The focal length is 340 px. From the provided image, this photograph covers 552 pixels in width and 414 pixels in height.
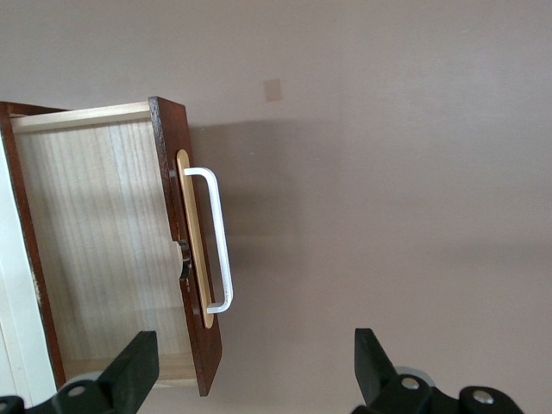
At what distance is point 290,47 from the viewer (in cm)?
45.6

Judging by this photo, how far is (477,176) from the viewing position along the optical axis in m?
0.467

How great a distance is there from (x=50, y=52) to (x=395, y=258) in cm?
60.2

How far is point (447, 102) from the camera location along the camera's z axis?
1.474 feet

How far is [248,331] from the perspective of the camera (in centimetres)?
56.5

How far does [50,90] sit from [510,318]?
2.575ft

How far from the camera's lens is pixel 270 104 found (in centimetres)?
47.6

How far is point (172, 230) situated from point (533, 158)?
0.479m

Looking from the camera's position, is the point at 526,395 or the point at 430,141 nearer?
the point at 430,141

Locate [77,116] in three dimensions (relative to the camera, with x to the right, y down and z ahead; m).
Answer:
(-0.212, -0.100, 0.350)

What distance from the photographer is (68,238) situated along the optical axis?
1.275 ft

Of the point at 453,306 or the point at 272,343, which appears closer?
the point at 453,306

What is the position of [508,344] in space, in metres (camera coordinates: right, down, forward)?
(0.358, 0.207, 0.518)

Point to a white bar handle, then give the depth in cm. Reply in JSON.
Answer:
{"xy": [222, 250], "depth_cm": 36.2}

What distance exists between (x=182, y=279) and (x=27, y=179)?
191mm

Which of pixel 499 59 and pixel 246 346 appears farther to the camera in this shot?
pixel 246 346

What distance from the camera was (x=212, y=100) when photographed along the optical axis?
0.484m

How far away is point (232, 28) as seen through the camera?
45.9cm
